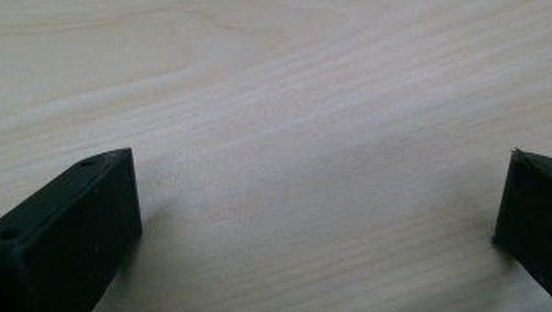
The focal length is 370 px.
Looking through the camera, the surface at <160, 132> is about 11.1cm away.
Between the surface at <115, 55> and the surface at <439, 232>, the one that lies farther from the camera is the surface at <115, 55>.
Measured in 3D, the distance from the surface at <160, 132> to the surface at <537, 276> is 10.0cm.
The distance from the camera to the surface at <498, 79> comes out to 11.5cm.
